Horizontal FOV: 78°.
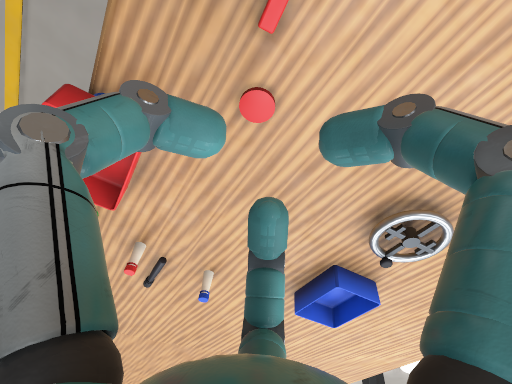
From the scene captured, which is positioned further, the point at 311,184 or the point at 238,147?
the point at 311,184

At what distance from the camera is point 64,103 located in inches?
13.99

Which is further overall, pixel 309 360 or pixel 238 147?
pixel 309 360

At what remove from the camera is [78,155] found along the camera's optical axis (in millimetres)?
71

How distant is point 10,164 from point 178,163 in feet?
1.35

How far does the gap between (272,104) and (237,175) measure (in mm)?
132

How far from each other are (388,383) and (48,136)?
4.07 m

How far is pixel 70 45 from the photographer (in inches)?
44.20

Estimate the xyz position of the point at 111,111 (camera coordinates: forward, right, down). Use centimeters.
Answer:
(8.4, -3.8, -2.1)

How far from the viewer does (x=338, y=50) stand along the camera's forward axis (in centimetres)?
34.2

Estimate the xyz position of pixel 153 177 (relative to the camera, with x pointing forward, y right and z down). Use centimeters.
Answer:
(49.1, -15.8, -2.2)

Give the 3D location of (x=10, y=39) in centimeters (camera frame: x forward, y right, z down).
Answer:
(111.4, -85.9, -53.3)

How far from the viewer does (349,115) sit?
4.07 inches

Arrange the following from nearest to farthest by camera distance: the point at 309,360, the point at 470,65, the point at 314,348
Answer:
1. the point at 470,65
2. the point at 314,348
3. the point at 309,360

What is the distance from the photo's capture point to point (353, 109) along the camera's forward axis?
0.39 meters

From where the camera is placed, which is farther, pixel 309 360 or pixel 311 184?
pixel 309 360

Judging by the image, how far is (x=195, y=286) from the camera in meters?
0.71

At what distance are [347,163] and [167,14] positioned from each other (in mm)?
308

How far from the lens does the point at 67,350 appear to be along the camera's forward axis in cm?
4.8

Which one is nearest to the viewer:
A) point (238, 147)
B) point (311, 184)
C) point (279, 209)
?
point (279, 209)

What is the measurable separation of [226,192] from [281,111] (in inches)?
6.51

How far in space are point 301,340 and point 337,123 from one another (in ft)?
2.90

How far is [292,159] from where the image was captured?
44.8 cm
